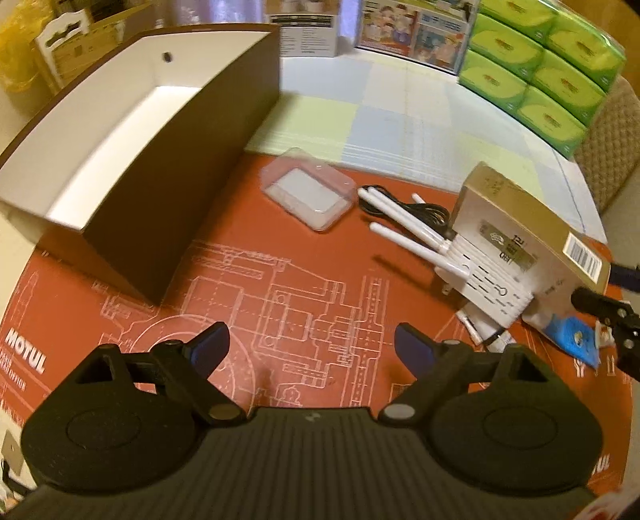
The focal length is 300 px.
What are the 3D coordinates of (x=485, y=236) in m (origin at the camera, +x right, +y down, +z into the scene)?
(0.124, -0.013, 0.189)

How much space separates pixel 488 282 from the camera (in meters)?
0.201

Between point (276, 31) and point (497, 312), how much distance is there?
0.382 metres

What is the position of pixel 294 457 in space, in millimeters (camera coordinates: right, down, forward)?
(-3, 39, 47)

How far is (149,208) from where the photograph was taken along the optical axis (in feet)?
0.635

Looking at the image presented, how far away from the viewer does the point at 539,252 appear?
0.527 ft

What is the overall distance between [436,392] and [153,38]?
0.534 m

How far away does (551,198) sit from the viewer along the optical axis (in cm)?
32.7

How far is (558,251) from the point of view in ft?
0.499

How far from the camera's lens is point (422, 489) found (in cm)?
3.7

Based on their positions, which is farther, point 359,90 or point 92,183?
point 359,90

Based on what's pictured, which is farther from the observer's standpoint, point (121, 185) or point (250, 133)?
point (250, 133)

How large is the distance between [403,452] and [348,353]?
0.599ft

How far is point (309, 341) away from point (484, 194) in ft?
0.556

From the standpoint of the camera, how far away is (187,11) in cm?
112.2

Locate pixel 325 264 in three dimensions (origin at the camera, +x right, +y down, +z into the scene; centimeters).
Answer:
(1.2, 1.0, 26.5)

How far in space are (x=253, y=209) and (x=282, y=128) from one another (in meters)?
0.136

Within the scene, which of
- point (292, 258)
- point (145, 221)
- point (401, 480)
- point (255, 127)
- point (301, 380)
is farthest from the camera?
point (255, 127)

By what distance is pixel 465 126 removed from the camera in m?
0.390

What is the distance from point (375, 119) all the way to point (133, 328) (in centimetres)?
38.5

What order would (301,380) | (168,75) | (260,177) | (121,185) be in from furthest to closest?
(168,75)
(260,177)
(301,380)
(121,185)

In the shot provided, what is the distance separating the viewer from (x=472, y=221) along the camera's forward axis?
7.47 inches

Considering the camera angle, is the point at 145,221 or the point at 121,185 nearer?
the point at 121,185
